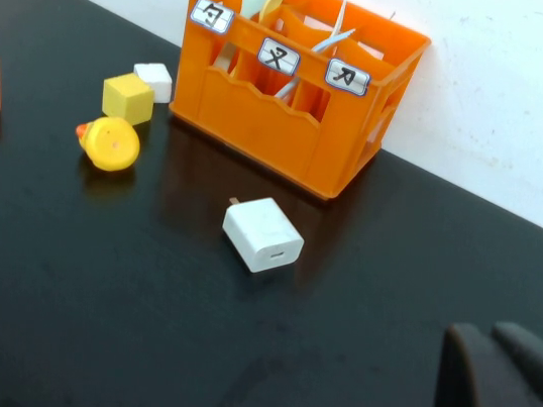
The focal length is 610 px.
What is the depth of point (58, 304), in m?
0.42
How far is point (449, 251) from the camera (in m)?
0.56
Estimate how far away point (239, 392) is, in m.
0.40
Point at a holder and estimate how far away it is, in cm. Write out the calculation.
Pixel: (264, 126)
Endpoints: (186, 21), (389, 125)
Apparent size = sqrt((389 - 186)**2 + (125 - 21)**2) = 228 px
Physical size ~ 22.2 cm
Distance = focal length * physical size / apparent size = 610 * 22.2 / 228 = 59.4 cm
